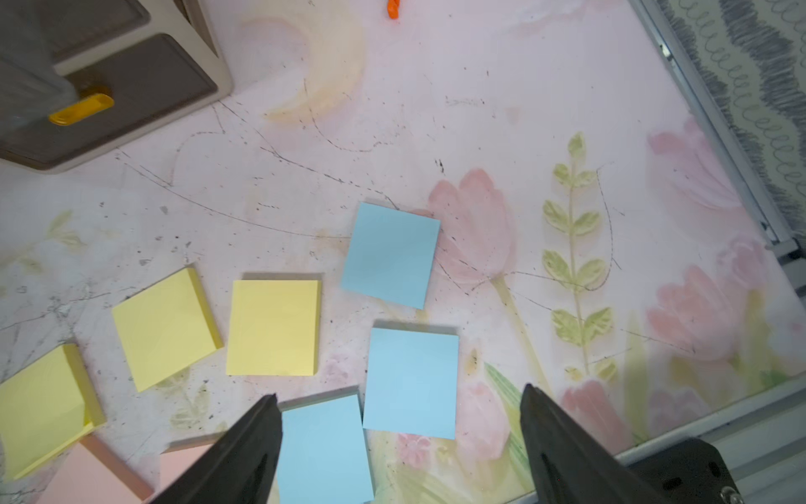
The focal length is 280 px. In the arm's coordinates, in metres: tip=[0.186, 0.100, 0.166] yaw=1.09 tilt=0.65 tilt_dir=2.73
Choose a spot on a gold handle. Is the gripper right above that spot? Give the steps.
Gold handle: at (80, 109)
Spot straight below the gripper: (408, 345)
Error right in the picture ≈ -0.268 m
Error up in the picture ≈ 0.175 m
Picture right, in the arm's axes = (cos(yaw), sin(yaw)) = (cos(1.09), sin(1.09)) = (0.462, 0.887)
Picture up, in the arm's axes = (-sin(yaw), cos(yaw)) = (-0.887, 0.462)
Move = error right × picture right + error up × picture up = -0.268 × (0.462, 0.887) + 0.175 × (-0.887, 0.462) = (-0.279, -0.157) m
Goal = tip + move = (0.186, 0.100) + (-0.279, -0.157) = (-0.093, -0.057) m
Distance to move = √((-0.279)² + (-0.157)²) = 0.320 m
Lined up (within 0.02 m)? 0.320 ≥ 0.02, so no
